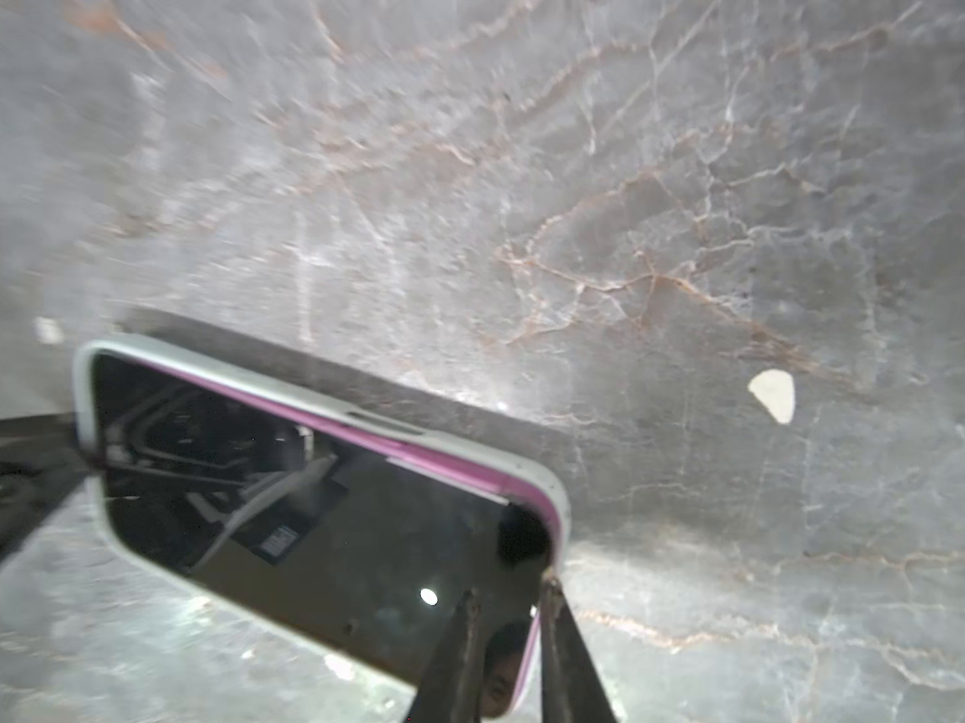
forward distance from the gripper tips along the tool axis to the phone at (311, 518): 3.4 centimetres
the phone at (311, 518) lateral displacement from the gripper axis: left by 5.6 centimetres
